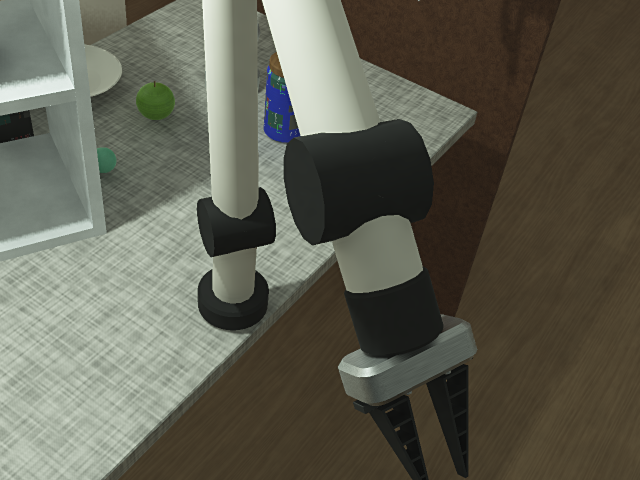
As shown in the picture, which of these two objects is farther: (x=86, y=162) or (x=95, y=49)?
(x=95, y=49)

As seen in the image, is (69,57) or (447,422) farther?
(69,57)

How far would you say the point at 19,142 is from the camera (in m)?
1.27

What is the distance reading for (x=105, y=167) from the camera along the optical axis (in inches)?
49.08

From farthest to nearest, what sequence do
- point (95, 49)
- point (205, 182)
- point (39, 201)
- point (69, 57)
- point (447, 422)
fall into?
point (95, 49), point (205, 182), point (39, 201), point (69, 57), point (447, 422)

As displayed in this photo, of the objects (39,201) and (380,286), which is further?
(39,201)

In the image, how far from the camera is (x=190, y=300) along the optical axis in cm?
110.4

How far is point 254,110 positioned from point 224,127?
3.8 cm

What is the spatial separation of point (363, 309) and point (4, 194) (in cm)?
81.7

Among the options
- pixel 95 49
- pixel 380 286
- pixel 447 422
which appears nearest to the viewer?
pixel 380 286

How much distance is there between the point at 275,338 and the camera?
84.82 inches

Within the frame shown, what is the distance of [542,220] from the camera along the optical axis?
259.8cm

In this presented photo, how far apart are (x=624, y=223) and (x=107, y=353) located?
6.687 ft

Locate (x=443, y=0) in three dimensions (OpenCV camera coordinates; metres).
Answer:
(0.258, -0.501, 1.704)

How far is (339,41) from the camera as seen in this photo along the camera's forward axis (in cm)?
56.1

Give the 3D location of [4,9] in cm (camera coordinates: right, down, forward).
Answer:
(-42.7, -31.2, 110.4)

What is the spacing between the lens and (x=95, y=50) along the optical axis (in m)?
1.47

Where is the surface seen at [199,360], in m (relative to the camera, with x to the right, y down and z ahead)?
(-0.153, 0.153, 1.035)

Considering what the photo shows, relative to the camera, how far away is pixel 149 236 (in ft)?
3.88

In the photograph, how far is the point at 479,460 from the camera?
1954 millimetres

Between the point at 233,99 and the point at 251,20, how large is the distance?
86 mm

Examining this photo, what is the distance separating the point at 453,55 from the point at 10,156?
0.96m

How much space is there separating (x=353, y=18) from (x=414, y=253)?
1.42 meters
